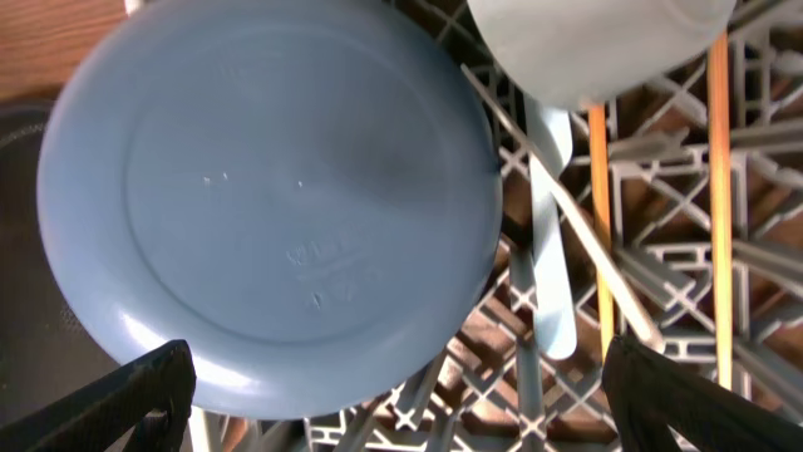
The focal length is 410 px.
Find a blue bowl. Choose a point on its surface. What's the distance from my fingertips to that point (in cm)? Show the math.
Where the fingertips would meet: at (396, 373), depth ≈ 9.5 cm
Blue bowl: at (271, 206), depth ≈ 14.6 cm
Ahead = object depth - fingertip depth = 14.6 - 9.5 = 5.1 cm
Right of the fingertips ≈ -4.5 cm
Down from the fingertips ≈ -4.1 cm
Distance = √(ahead² + right² + down²) = √(5.1² + (-4.5)² + (-4.1)²) = 7.9 cm
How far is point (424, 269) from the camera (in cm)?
16.1
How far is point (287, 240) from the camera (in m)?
0.147
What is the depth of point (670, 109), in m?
0.207
